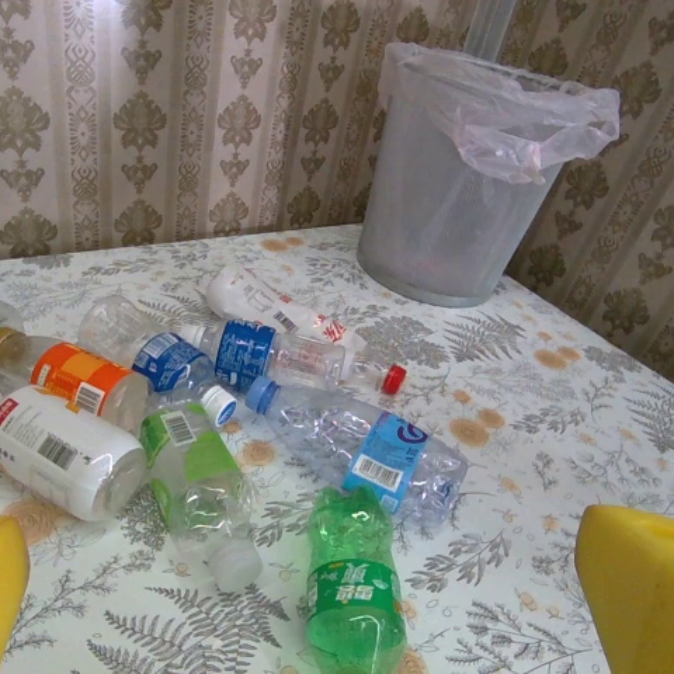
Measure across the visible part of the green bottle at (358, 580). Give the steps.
Physical size ≈ 5.6 cm
Opposite edges: (308, 580), (398, 580)
Size in the image = 398 − 308 = 90 px
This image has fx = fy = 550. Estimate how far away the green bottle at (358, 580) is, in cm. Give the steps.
Distance from the camera = focal length × physical size / size in the image = 550 × 5.6 / 90 = 34.2 cm
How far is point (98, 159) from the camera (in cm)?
66.8
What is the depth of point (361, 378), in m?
0.59
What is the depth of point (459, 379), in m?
0.62
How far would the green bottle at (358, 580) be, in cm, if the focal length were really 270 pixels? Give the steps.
Distance from the camera = focal length × physical size / size in the image = 270 × 5.6 / 90 = 16.8 cm
